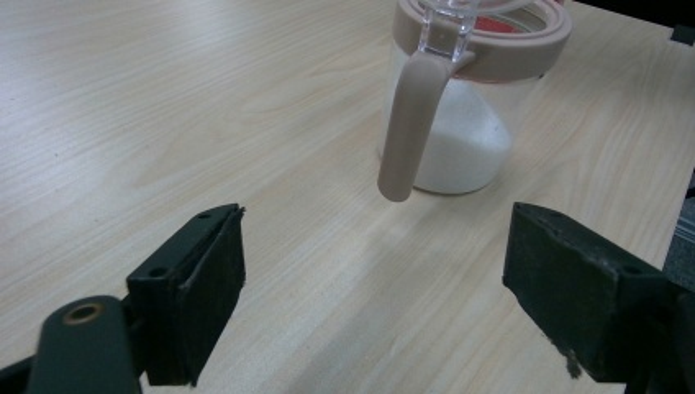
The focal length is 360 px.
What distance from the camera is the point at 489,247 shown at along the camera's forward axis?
0.620ft

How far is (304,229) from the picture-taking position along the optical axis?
189 mm

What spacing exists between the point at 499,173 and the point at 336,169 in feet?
0.34

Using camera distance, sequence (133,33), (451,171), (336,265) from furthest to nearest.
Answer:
(133,33)
(451,171)
(336,265)

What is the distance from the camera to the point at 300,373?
0.14m

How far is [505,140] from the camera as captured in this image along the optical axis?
193mm

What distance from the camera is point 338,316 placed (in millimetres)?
158

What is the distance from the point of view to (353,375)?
0.14 meters

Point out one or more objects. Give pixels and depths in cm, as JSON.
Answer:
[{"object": "jar", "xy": [459, 123], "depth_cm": 17.4}]

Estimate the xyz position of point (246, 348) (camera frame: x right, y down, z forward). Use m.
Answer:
(-0.042, 0.063, 0.147)

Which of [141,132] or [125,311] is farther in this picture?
[141,132]

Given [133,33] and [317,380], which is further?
[133,33]

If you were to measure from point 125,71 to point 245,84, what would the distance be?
0.315ft

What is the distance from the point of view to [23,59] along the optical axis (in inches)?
11.00

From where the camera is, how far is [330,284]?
0.554ft

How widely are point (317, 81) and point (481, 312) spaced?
21.1 cm

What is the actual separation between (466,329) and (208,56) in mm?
287

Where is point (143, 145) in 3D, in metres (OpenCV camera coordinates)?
(-0.129, -0.033, 0.224)
